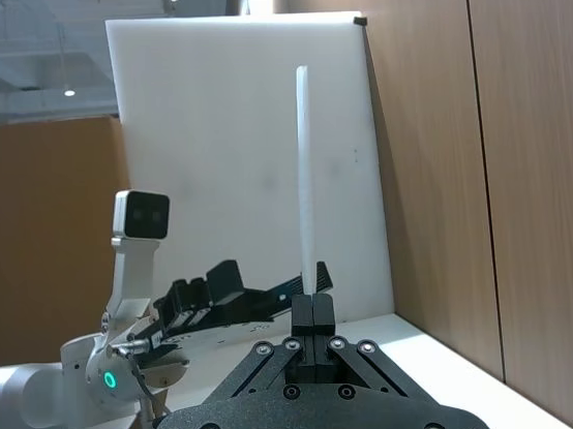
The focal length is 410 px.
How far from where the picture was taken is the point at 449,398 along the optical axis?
574 millimetres

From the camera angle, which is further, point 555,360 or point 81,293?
point 81,293

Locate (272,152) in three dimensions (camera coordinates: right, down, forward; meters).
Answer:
(-0.029, -0.129, 0.843)

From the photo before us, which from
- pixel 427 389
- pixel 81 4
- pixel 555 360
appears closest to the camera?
pixel 555 360

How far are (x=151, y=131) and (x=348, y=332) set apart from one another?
57.0cm

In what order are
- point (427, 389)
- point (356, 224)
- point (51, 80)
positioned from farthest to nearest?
point (51, 80), point (356, 224), point (427, 389)

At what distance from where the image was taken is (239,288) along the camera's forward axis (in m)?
0.205

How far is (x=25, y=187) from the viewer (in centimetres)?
72.8

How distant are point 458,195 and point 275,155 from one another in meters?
0.372

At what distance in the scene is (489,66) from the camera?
0.525 meters

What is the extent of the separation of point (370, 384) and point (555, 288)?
1.541ft

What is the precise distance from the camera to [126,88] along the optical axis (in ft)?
2.582

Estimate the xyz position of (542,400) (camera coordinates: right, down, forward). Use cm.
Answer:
(33.4, 24.3, 52.7)

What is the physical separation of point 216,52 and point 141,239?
0.573 m

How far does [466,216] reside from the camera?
0.619 metres

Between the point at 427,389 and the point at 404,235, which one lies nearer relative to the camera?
the point at 427,389

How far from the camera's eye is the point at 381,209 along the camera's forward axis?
2.926 feet

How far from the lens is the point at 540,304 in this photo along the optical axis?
1.661 feet

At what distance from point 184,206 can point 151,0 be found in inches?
118.27

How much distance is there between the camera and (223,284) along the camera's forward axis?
0.210 meters

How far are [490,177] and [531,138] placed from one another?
87mm

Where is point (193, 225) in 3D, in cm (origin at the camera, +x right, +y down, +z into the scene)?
(-18.9, 2.3, 82.9)

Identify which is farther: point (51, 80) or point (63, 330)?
point (51, 80)
